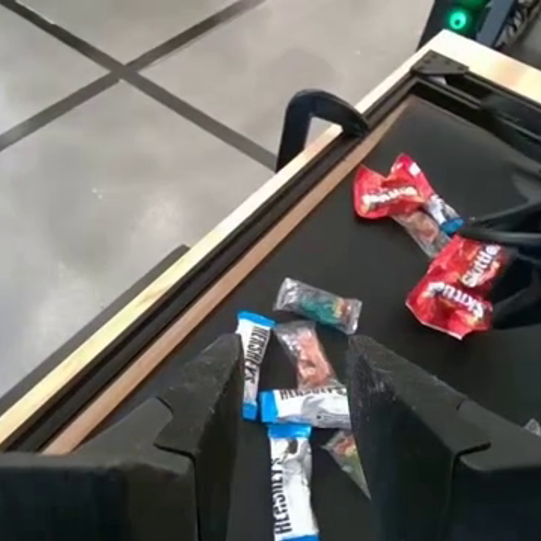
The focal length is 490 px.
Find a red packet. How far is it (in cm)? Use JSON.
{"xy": [448, 303], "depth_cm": 44.2}
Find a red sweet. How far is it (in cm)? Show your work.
Position in the image: (388, 196)
Opposite edges: (354, 192), (419, 192)
Apparent size = 419 - 354 = 65 px
True size ≈ 6.7 cm
Distance from the camera = focal length × true size / apparent size = 490 × 6.7 / 65 = 50.5 cm
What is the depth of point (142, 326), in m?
0.42
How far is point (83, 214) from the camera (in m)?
1.61
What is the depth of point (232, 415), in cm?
8.3
